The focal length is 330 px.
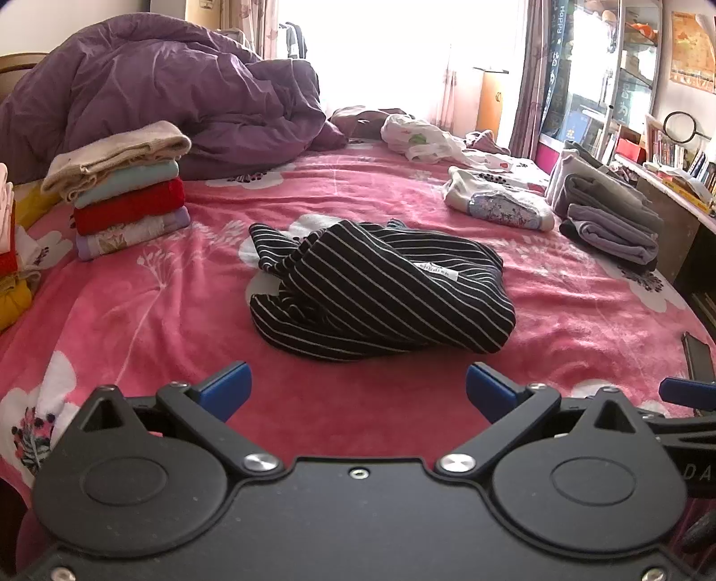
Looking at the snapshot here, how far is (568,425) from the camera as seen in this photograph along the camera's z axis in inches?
3.14

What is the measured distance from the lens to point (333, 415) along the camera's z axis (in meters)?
0.27

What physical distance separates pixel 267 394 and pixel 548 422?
0.25 metres

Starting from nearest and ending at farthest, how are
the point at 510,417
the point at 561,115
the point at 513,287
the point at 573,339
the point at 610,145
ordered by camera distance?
1. the point at 510,417
2. the point at 573,339
3. the point at 513,287
4. the point at 610,145
5. the point at 561,115

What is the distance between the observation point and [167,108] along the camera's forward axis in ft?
1.86

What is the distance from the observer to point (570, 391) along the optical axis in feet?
0.97

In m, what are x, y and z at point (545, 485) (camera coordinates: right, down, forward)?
(0.036, 0.038, 0.049)

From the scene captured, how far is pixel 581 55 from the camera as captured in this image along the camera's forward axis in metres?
1.37

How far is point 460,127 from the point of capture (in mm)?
3301

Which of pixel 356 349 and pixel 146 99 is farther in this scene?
pixel 146 99

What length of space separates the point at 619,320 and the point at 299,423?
44.6 cm

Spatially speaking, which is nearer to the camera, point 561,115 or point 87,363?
point 87,363

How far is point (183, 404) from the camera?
79mm

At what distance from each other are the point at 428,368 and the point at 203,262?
318mm

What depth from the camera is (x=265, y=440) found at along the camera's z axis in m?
0.24

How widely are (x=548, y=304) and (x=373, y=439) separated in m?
0.29

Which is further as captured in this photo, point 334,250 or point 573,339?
point 573,339

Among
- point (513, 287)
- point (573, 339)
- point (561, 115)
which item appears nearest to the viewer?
point (573, 339)

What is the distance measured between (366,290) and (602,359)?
0.30m

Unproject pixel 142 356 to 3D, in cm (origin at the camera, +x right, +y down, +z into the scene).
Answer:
(-22.3, 7.1, 28.5)

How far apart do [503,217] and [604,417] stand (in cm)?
53.7

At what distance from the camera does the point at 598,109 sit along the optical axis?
140.3 cm

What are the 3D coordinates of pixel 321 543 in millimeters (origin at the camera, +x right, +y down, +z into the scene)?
(-6, 41, 41)
